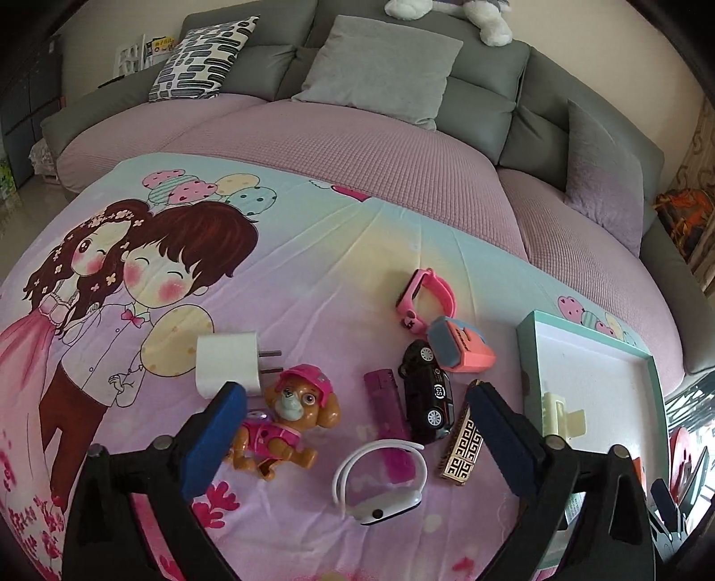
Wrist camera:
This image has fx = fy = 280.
Query: How far is the pink-blue toy seen at <460, 344> away from the black toy car seen at <427, 393>? A rough figure will do.
Result: Just about 4 centimeters.
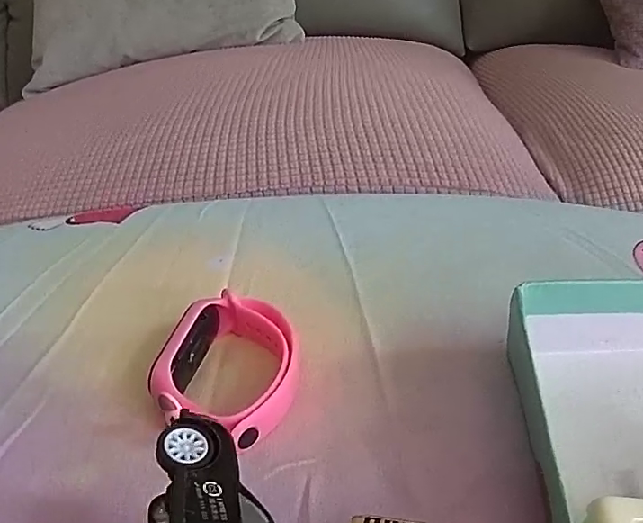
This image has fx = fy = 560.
Query: How far is the surface at <574, 193> away from the pink smartwatch seen at <226, 366>? A rough figure will do.
Result: Just about 31 centimeters.
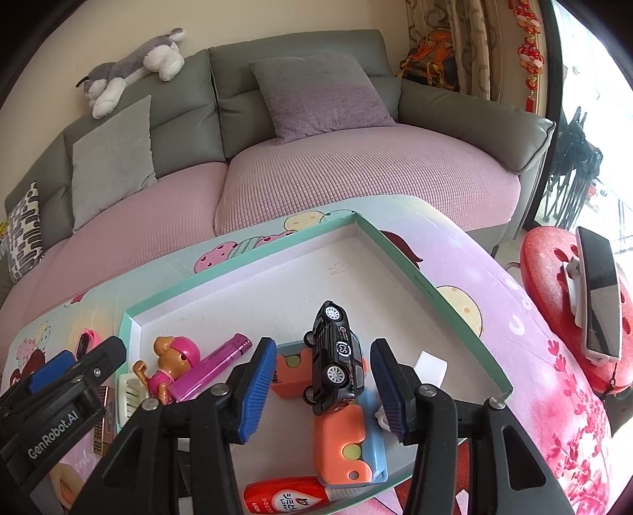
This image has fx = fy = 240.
Query: How far is the purple lighter seen at <216, 367> away from the black toy car seen at <336, 357>? A rough figure will do.
Result: Just about 10 centimeters.
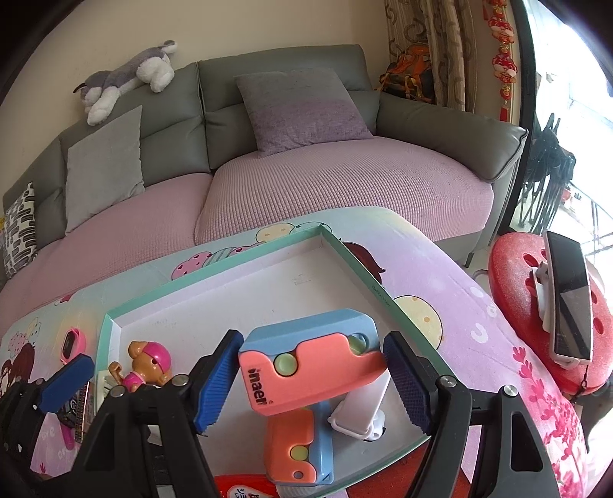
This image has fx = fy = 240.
Query: How far is the surface at <454, 231> away from the surface at <325, 317>? A rough figure will do.
Result: Just about 58 centimeters.
